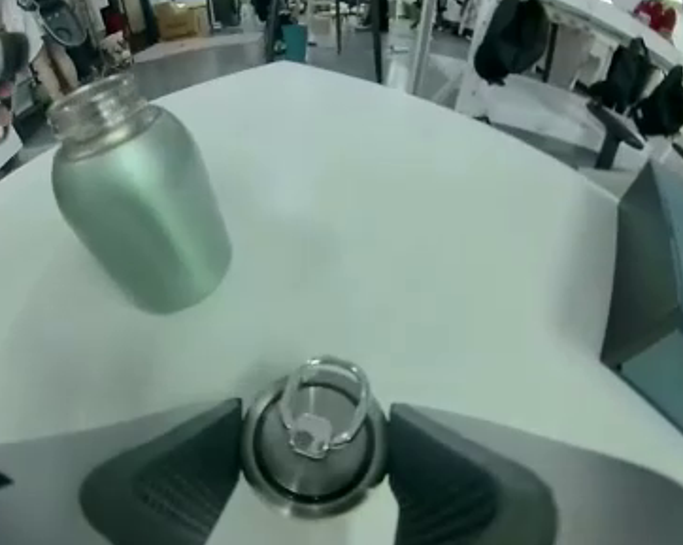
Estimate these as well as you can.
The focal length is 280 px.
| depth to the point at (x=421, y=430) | 75 mm |
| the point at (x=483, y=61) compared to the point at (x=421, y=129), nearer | the point at (x=421, y=129) |
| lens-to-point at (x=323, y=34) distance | 2749 mm |
